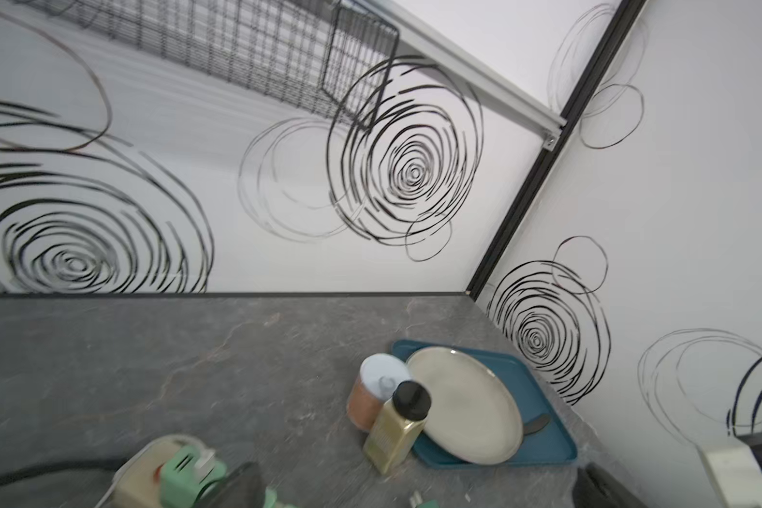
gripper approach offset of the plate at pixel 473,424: 29 centimetres
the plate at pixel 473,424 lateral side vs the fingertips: right
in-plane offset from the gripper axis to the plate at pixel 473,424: right 8 centimetres, down 31 centimetres
